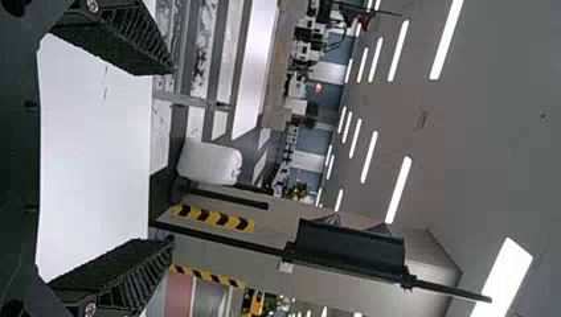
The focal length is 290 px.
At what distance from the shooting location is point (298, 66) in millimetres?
9724

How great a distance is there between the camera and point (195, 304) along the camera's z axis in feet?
14.203

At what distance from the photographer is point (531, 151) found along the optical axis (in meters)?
2.043

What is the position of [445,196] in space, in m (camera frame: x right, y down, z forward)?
(1.771, 0.421, 3.070)

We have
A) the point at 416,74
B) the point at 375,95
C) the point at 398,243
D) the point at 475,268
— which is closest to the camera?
the point at 398,243

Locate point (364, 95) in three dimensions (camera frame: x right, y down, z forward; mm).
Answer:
(2631, -1933, 8992)

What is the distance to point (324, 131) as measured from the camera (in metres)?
13.112

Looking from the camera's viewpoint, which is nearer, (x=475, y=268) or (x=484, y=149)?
(x=475, y=268)

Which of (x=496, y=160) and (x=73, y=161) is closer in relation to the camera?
(x=73, y=161)

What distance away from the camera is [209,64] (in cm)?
287.4

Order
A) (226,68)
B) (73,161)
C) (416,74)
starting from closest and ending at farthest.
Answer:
(73,161), (226,68), (416,74)

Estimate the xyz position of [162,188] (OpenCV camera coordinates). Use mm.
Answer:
(-1005, 264, 2428)

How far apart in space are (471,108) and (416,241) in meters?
1.483

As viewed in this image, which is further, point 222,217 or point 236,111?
point 222,217

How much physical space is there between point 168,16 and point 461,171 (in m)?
2.964

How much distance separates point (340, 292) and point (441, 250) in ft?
3.647

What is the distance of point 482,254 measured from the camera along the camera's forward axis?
2310mm

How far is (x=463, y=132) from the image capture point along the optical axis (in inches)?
117.39

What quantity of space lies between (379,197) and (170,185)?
401.5 cm

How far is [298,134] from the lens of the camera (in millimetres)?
13321

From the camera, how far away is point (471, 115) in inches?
114.41

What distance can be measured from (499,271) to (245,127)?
6.942 feet

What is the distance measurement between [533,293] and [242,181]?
194.21 inches
